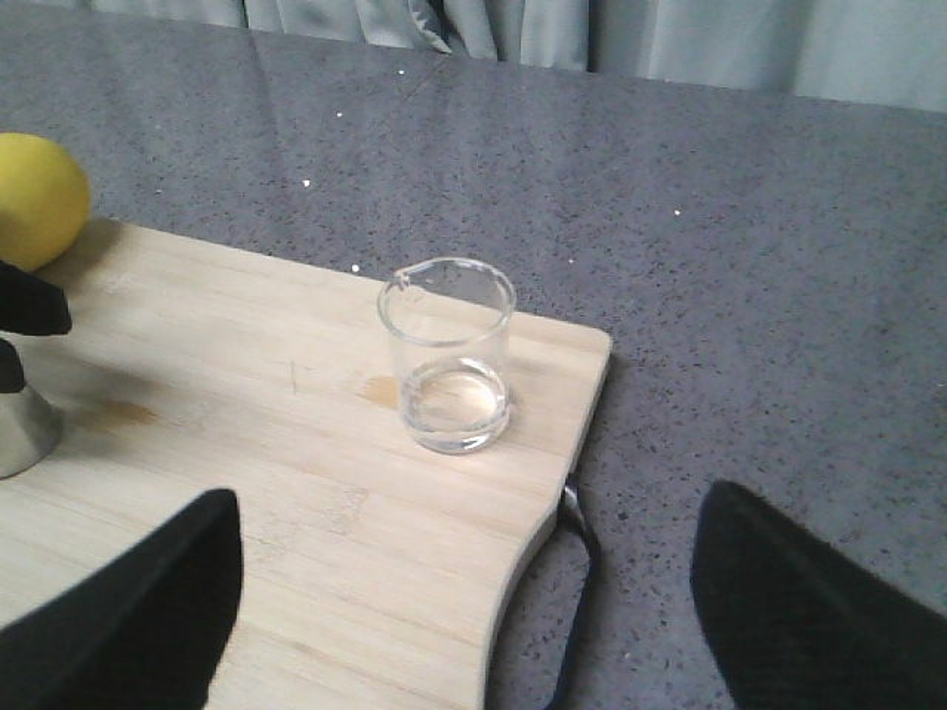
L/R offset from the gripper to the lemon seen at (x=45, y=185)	left by 20.0 centimeters
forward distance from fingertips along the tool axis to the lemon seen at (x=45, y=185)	24.9 centimeters
